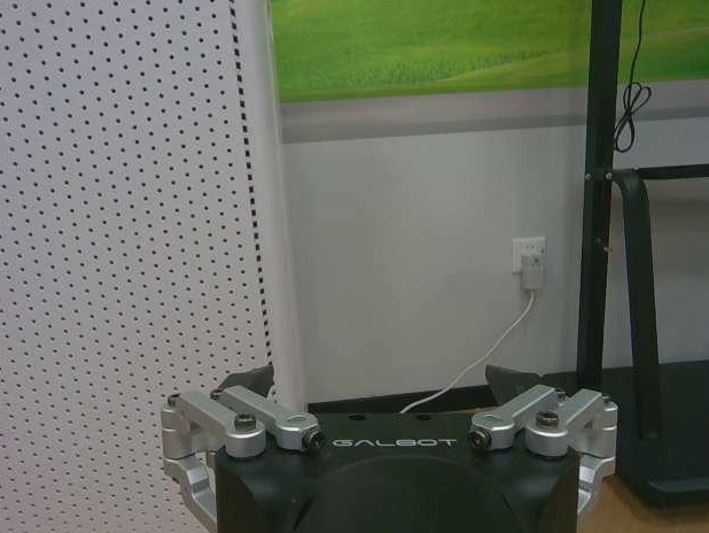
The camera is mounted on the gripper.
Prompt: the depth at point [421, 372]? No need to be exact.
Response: It's 114 centimeters away.

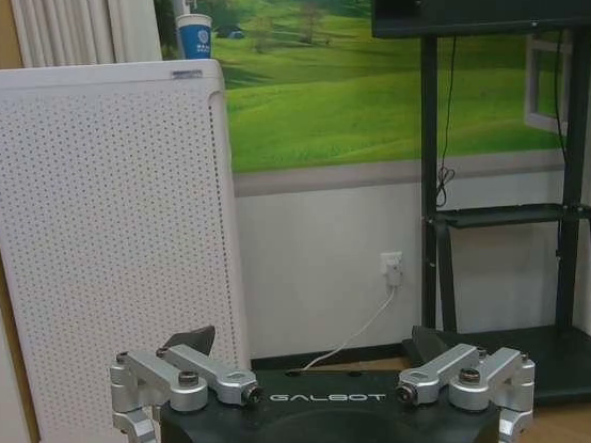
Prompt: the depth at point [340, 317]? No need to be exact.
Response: It's 162 centimeters away.

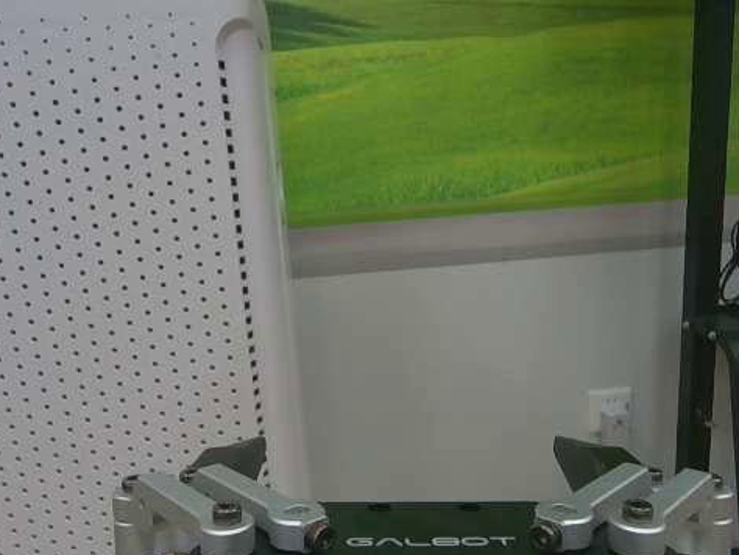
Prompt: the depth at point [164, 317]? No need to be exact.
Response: It's 55 centimeters away.

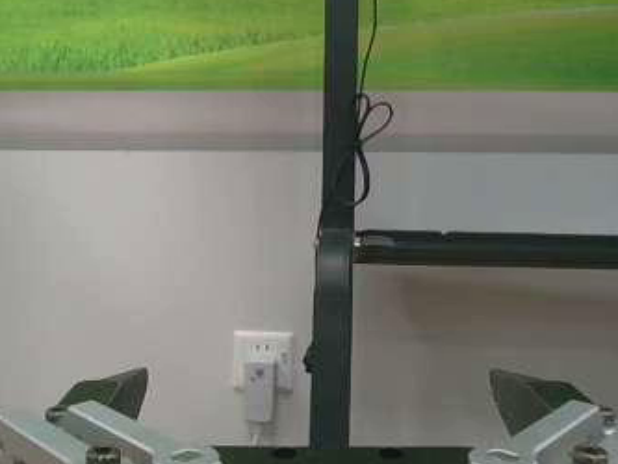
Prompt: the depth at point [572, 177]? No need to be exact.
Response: It's 101 centimeters away.

